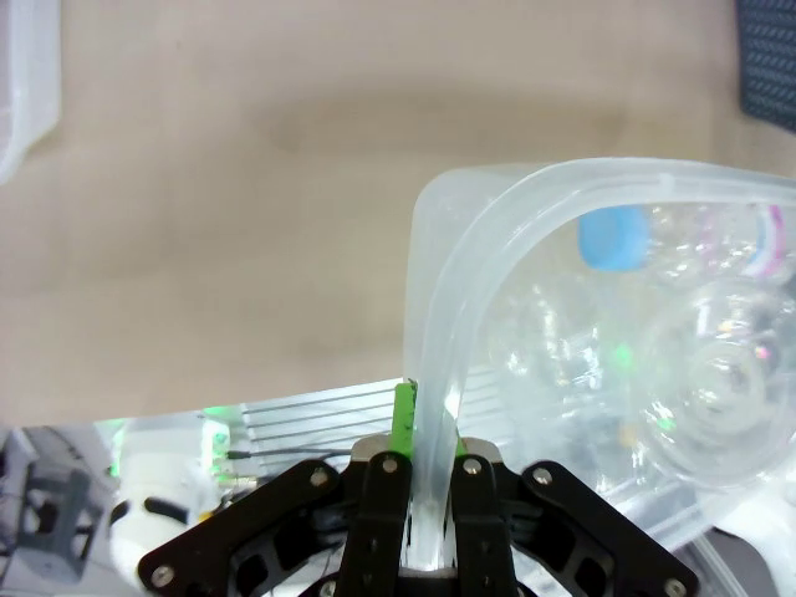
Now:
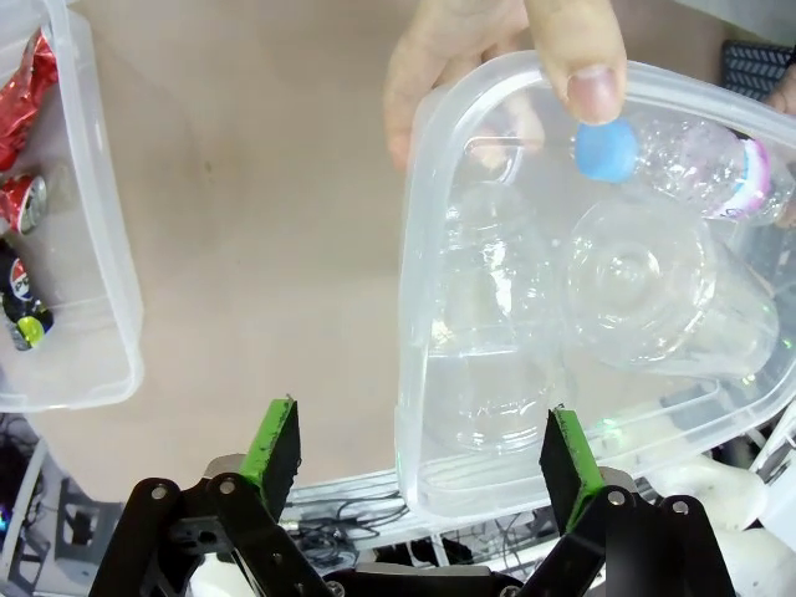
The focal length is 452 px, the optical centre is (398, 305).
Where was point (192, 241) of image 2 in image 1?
[128, 24]
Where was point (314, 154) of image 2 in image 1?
out of view
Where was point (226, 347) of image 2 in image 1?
[153, 170]
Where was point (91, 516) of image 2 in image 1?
[57, 505]
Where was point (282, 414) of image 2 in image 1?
on the gripper
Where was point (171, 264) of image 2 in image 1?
[100, 54]
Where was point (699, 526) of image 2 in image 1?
on the gripper
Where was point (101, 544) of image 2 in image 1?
[65, 533]
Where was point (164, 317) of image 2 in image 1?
[83, 129]
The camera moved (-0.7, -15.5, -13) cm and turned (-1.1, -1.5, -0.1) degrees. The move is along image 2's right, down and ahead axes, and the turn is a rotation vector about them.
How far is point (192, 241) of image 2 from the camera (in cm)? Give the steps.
Match in image 1: (128, 24)
Lens distortion: too large to triangulate
Estimated depth ≈ 37.4 cm
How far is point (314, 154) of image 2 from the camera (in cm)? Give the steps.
Match in image 1: out of view, so can't triangulate
Estimated depth ≈ 36.1 cm
